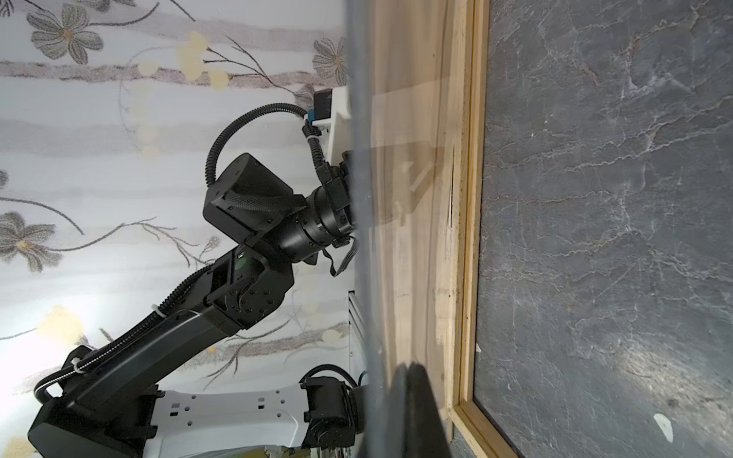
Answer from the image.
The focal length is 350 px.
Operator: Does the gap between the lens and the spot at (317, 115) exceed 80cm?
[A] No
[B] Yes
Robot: A
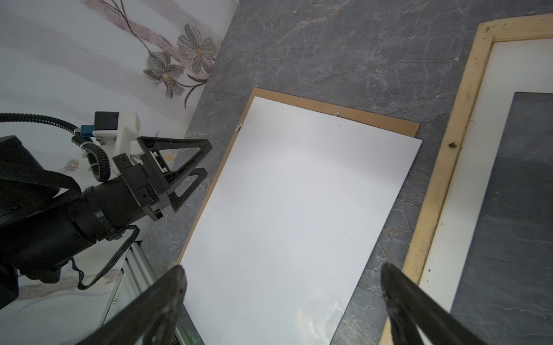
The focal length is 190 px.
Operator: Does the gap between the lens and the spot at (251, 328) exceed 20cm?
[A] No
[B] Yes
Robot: B
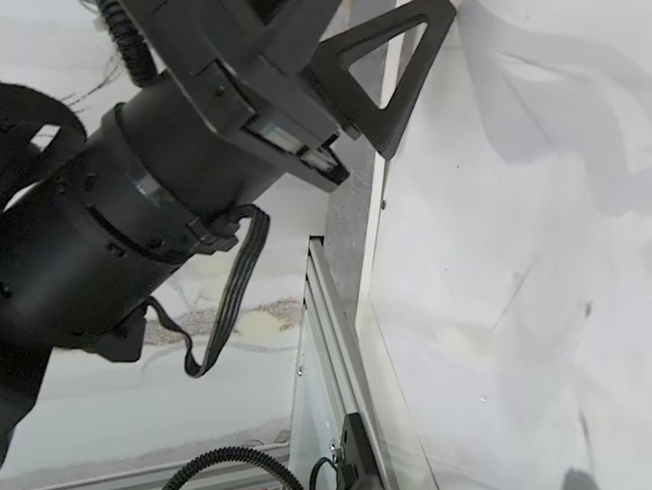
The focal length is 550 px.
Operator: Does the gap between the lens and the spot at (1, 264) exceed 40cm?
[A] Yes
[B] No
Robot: B
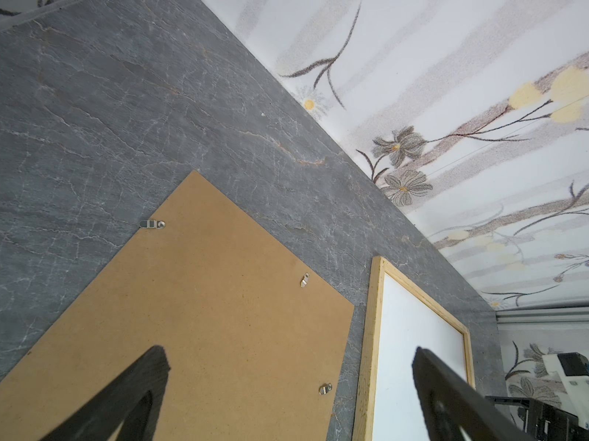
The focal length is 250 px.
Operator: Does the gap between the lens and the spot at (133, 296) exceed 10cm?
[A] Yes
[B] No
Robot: A
